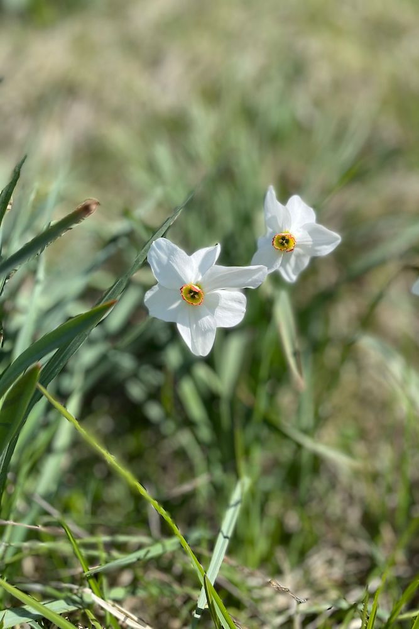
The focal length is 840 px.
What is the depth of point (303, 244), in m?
0.403
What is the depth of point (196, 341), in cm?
39.2
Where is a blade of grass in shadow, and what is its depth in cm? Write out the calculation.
Location: (108, 295)
Opposite edges: (36, 397), (193, 192)
Apparent size = sqrt((193 - 36)^2 + (397 - 192)^2) = 258 px
True size: about 11.9 cm
Depth = focal length * true size / apparent size = 840 * 11.9 / 258 = 38.7 cm
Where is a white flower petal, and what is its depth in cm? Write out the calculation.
Location: (233, 277)
Opposite edges: (201, 280), (266, 274)
Apparent size = sqrt((266 - 201)^2 + (280 - 274)^2) = 65 px
True size: about 3.0 cm
Depth = focal length * true size / apparent size = 840 * 3.0 / 65 = 38.8 cm
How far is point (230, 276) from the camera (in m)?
0.385
